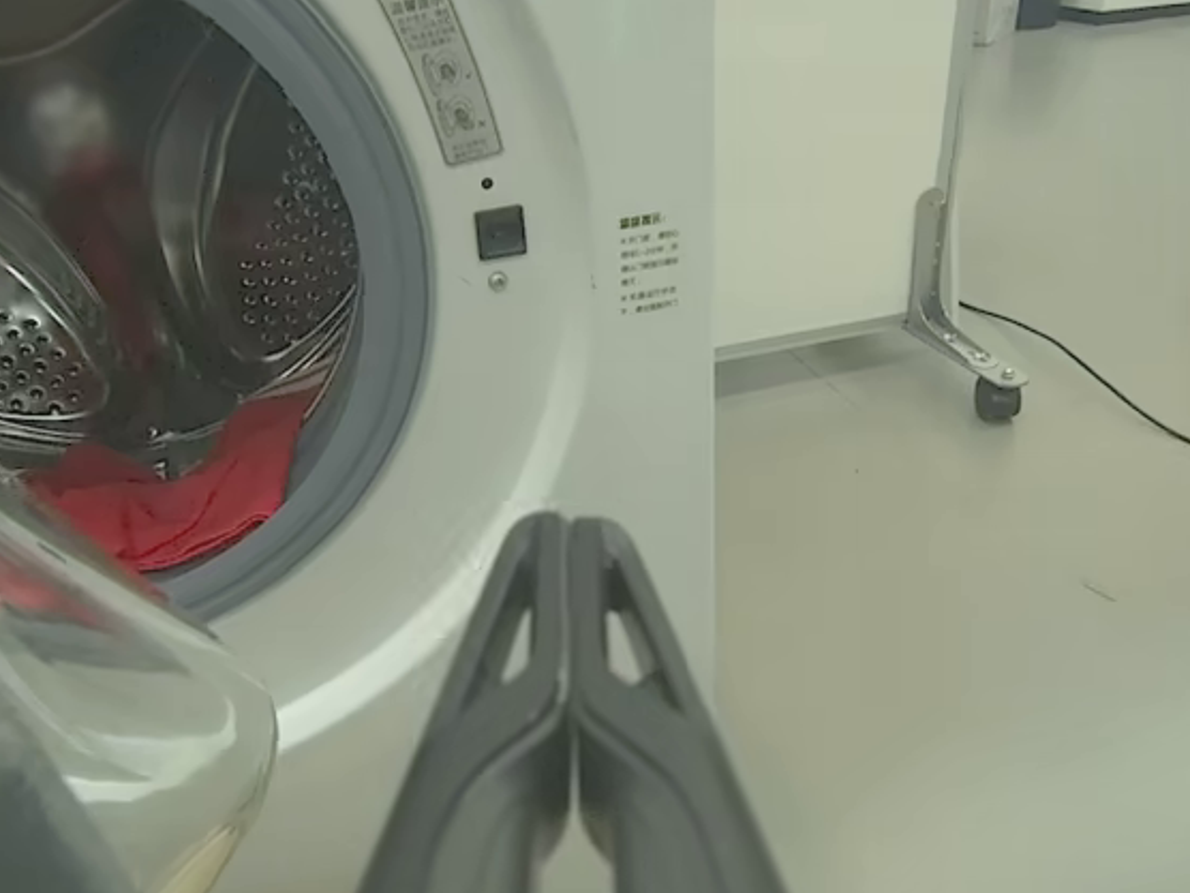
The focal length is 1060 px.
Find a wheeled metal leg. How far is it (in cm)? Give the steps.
Position in the image: (925, 313)
Edge pixels: (914, 235), (993, 420)
Apparent span = √((993 - 914)² + (420 - 235)²) = 201 px
Real span ≈ 22.4 cm
Depth = focal length × real span / apparent span = 1060 × 22.4 / 201 = 118.1 cm
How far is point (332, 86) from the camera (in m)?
0.382
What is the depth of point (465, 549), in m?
0.490
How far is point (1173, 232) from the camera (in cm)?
156.4
